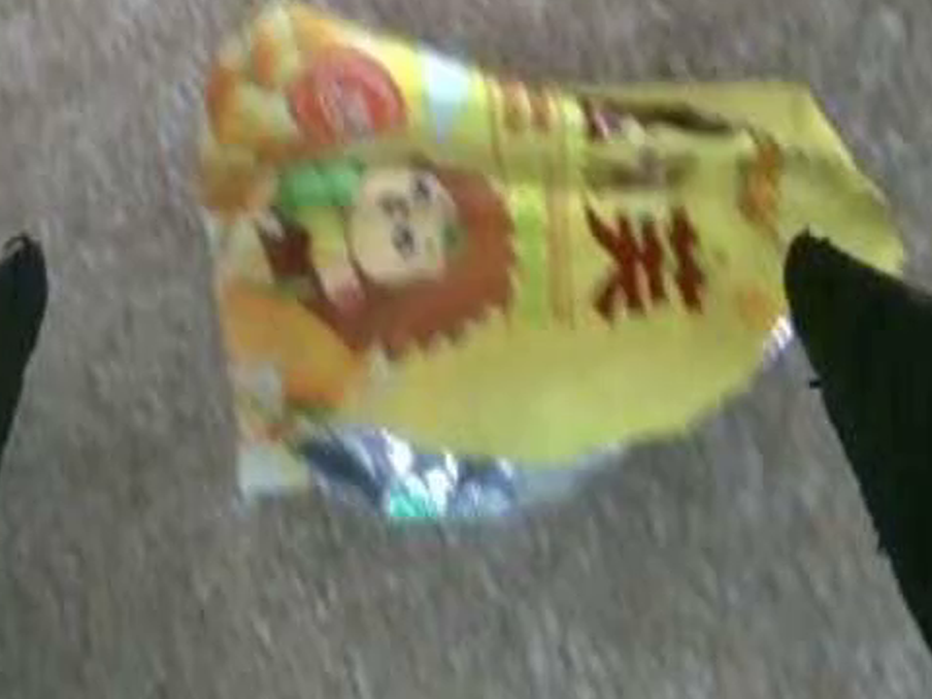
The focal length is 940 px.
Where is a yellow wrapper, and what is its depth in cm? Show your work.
Pixel: (470, 261)
Opposite edges: (214, 252), (881, 196)
Size in the image = sqrt((881 - 214)**2 + (252 - 196)**2) = 669 px
Actual size ~ 10.2 cm
Depth = focal length * actual size / size in the image = 940 * 10.2 / 669 = 14.3 cm
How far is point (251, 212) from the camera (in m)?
0.141
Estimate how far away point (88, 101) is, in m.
0.181
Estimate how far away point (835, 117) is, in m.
0.152
